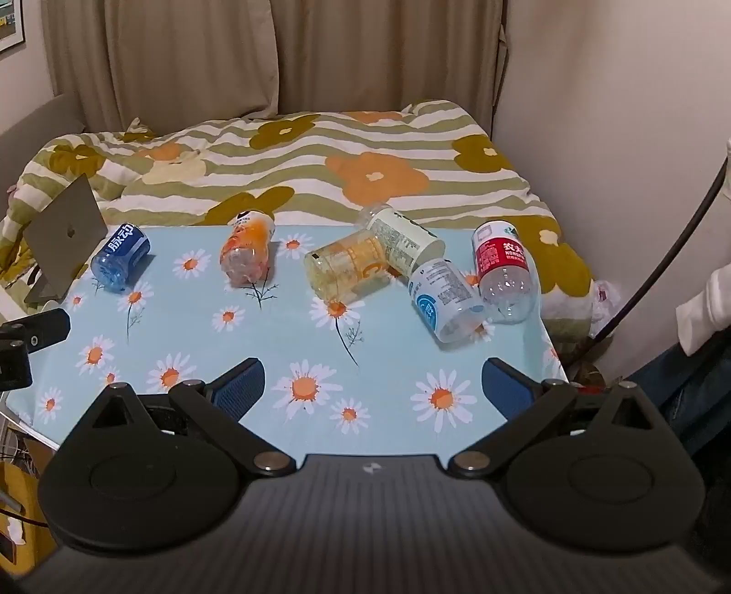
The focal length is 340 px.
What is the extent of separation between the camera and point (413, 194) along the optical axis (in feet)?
2.900

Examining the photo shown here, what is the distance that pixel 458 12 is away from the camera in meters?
1.082

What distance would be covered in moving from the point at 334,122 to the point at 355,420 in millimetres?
1114

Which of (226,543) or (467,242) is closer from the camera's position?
(226,543)

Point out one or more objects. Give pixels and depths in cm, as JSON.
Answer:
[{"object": "cream cup", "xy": [405, 240], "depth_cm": 39.2}, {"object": "yellow cup", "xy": [349, 270], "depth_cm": 37.3}, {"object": "red cup", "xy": [502, 270], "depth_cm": 36.1}]

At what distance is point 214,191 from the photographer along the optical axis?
3.020 feet

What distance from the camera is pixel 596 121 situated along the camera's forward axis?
708 millimetres

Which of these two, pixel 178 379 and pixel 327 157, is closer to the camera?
pixel 178 379

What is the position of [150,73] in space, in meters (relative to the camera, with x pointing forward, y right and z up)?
(1.147, -1.063, 1.017)

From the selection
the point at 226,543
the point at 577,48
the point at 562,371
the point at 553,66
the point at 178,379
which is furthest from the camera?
the point at 553,66

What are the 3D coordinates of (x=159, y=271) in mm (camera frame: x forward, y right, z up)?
(430, -309, 19)

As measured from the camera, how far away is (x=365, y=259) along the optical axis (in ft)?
1.248

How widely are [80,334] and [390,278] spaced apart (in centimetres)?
44.5

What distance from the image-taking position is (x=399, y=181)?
0.930m

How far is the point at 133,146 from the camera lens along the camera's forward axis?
3.824 ft

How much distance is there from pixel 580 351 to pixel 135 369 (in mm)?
861

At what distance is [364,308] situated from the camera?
0.394 m

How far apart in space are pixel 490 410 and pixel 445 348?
0.280 feet
